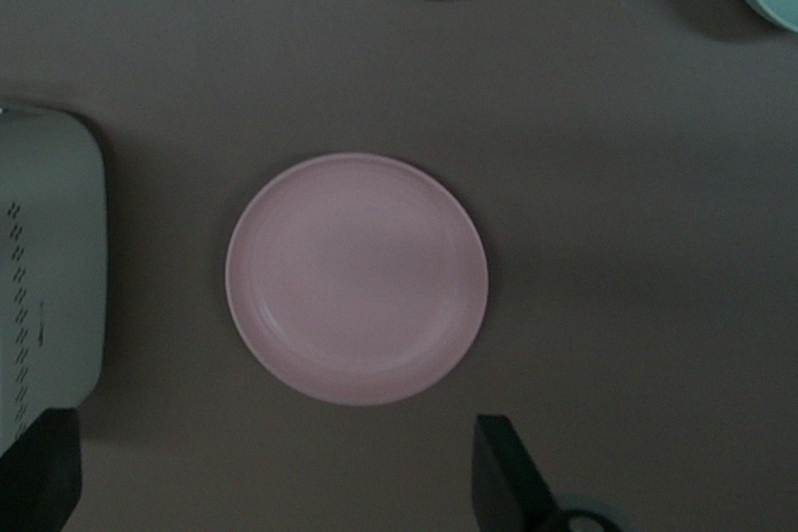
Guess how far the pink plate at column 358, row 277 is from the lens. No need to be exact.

52 cm

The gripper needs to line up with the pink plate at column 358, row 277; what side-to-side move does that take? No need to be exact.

right: 4 cm

